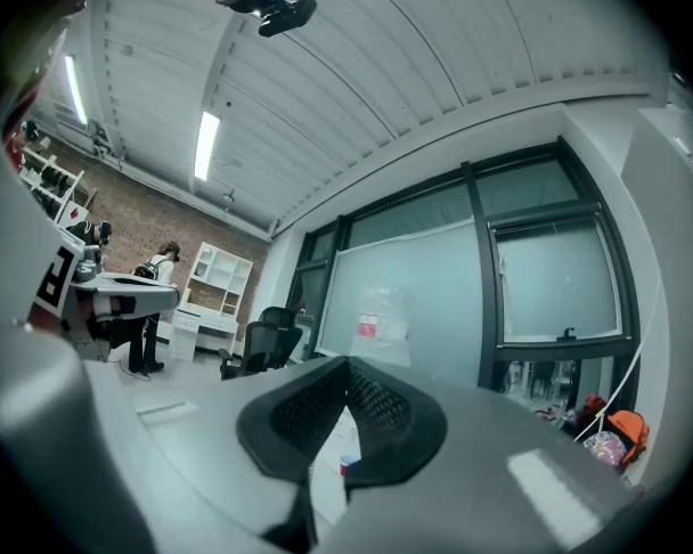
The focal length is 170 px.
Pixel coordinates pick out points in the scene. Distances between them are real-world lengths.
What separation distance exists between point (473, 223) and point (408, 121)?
1.125m

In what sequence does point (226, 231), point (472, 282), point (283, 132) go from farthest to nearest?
point (226, 231) → point (283, 132) → point (472, 282)

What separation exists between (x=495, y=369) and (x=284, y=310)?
4.944 ft

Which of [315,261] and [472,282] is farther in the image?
[315,261]

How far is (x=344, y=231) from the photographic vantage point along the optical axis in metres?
2.359

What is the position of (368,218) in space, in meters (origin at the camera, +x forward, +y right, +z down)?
(2.175, 0.294, -0.777)

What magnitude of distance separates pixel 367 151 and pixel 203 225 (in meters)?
3.180

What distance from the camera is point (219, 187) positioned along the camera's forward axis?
7.699 feet

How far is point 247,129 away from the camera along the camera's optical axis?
1400 millimetres

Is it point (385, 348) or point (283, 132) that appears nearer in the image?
point (385, 348)

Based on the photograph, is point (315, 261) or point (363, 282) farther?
point (315, 261)

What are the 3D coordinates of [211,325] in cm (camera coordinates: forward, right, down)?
(226.8, -214.5, 78.1)

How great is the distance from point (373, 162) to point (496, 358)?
2.000 metres

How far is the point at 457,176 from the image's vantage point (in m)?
1.301

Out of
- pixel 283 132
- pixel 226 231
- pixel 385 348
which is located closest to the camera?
pixel 385 348

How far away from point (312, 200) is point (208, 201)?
2.284 metres

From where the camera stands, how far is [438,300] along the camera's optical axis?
1.169 metres

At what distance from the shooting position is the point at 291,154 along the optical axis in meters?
1.753

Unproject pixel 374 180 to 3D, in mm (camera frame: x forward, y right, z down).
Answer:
(1702, 304, -1053)

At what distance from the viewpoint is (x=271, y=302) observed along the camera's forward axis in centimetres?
250.9

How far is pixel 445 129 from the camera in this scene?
104.9 cm

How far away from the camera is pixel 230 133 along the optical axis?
1.432 m

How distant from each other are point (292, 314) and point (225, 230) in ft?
9.082
